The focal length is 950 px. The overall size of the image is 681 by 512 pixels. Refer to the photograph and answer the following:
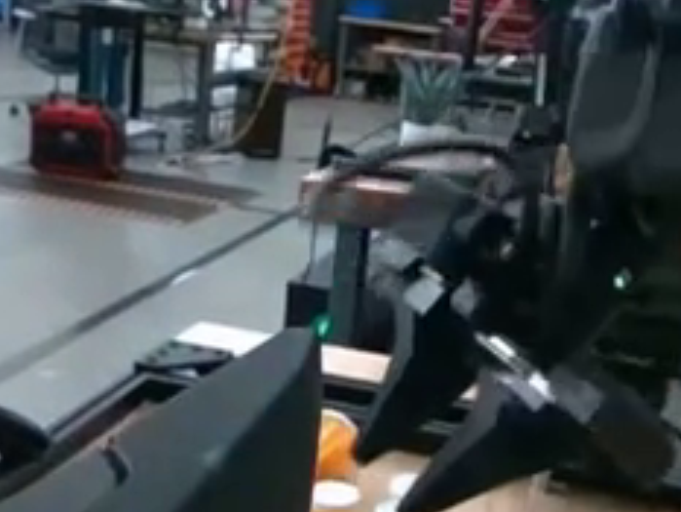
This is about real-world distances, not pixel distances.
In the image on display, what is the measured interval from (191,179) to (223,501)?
5.384 meters

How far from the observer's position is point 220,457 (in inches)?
2.97

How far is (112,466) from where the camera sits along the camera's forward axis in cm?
7.4

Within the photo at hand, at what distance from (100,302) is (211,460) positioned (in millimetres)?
3558

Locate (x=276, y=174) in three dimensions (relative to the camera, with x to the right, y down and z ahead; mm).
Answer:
(-353, -476, 5533)

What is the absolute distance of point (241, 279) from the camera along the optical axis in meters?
3.901

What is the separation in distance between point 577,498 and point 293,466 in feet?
1.997

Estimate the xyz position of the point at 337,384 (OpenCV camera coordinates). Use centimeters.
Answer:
(0.0, 10.5, 79.1)

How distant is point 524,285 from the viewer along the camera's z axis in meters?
0.394

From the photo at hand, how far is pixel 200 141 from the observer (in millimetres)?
5705

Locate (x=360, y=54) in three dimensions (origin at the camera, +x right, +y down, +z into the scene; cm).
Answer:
(12.5, -112.2, 524.5)

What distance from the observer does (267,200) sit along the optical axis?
5023 mm

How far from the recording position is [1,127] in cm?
570.4

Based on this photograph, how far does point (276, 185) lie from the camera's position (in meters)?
5.273

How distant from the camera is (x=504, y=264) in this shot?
401 millimetres
